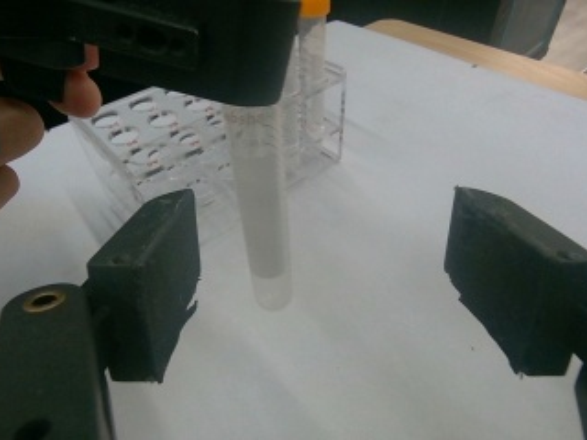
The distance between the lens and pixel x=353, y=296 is 9 in.
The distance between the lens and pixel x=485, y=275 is 3 in.
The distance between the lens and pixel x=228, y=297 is 9 in.
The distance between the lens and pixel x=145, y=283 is 3 in.
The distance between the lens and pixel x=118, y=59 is 3 in.
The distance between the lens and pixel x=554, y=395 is 7 in.
